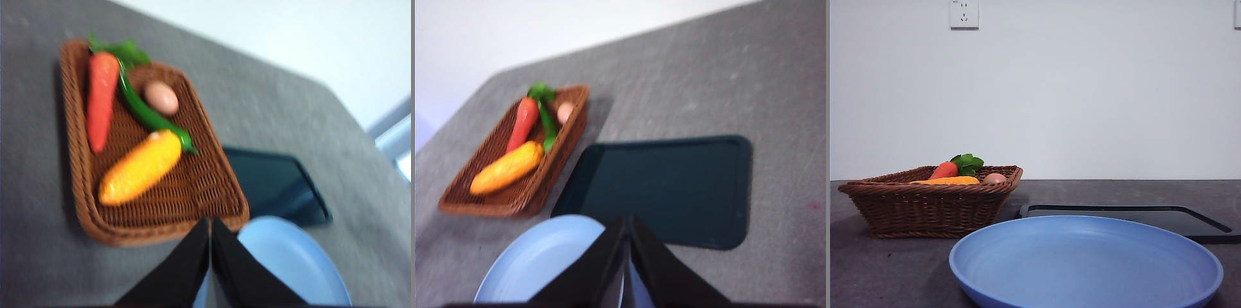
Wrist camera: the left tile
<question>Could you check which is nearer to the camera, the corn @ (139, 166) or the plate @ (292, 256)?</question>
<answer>The corn.</answer>
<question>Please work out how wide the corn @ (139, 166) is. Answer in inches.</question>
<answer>2 inches.</answer>
